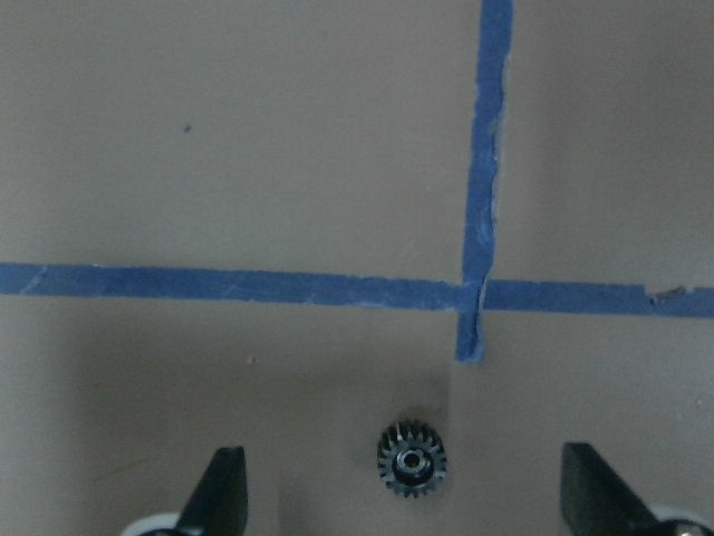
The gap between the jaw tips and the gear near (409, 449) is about 0.7 centimeters.
